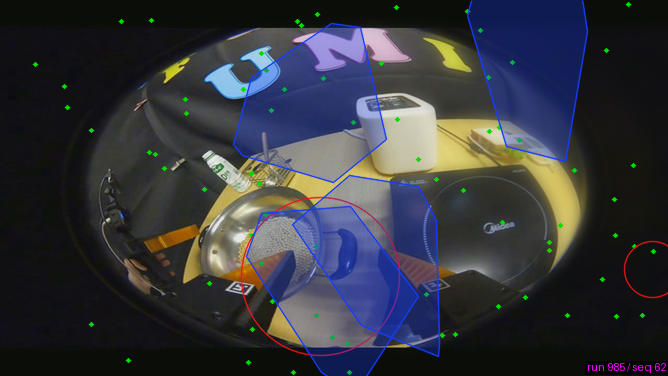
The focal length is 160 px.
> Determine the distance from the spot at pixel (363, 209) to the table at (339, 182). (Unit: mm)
~99 millimetres.
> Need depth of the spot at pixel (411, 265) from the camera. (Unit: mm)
~102 millimetres.
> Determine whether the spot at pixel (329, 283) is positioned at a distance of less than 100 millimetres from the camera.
No.
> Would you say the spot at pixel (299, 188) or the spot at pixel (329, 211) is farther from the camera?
The spot at pixel (299, 188).
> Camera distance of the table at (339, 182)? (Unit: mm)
~341 millimetres.
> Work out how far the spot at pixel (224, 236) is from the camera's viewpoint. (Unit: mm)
~291 millimetres.
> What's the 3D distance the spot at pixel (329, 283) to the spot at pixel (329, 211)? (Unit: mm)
~153 millimetres.
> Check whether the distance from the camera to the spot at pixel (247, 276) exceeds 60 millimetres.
Yes.
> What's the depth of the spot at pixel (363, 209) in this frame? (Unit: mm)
~275 millimetres.
